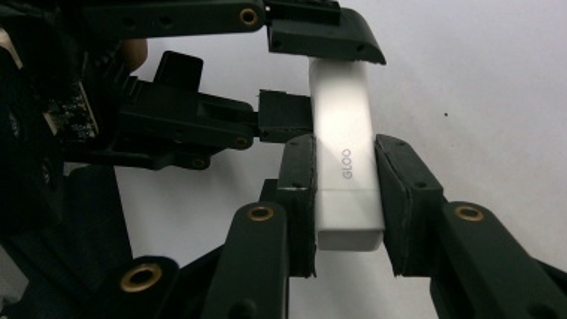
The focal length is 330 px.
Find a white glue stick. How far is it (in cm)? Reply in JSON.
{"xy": [348, 206], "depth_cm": 7.6}
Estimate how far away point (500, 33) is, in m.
0.220
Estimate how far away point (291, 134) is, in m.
0.117
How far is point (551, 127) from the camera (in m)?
0.183
